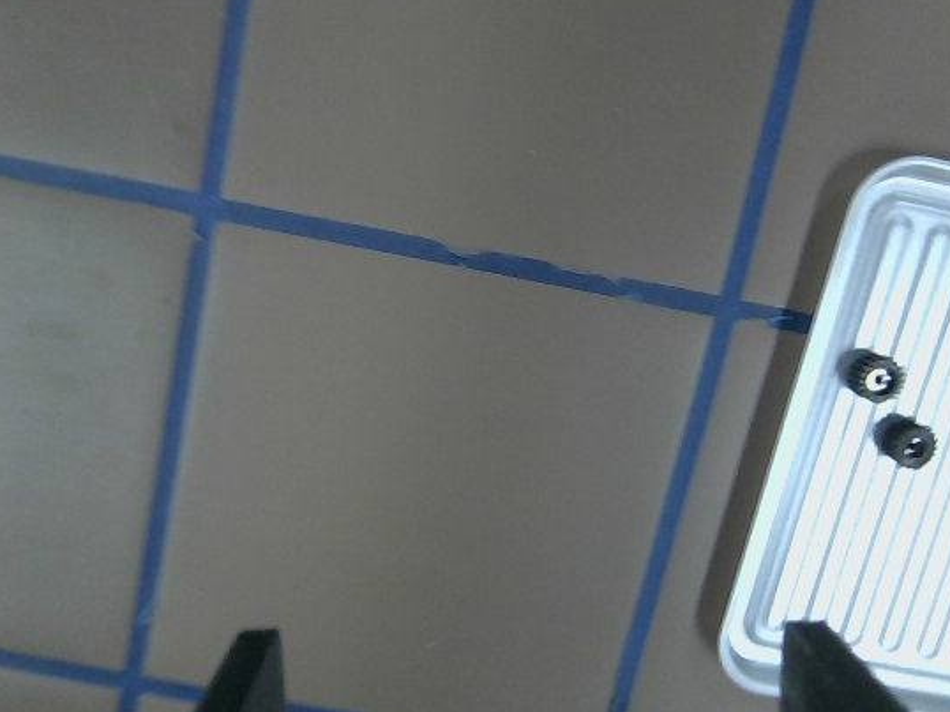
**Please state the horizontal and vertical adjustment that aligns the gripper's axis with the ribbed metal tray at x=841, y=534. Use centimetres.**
right by 16.7 / down by 5.7

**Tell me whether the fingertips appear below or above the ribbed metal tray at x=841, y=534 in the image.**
below

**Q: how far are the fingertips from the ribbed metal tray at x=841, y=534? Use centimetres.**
28.9

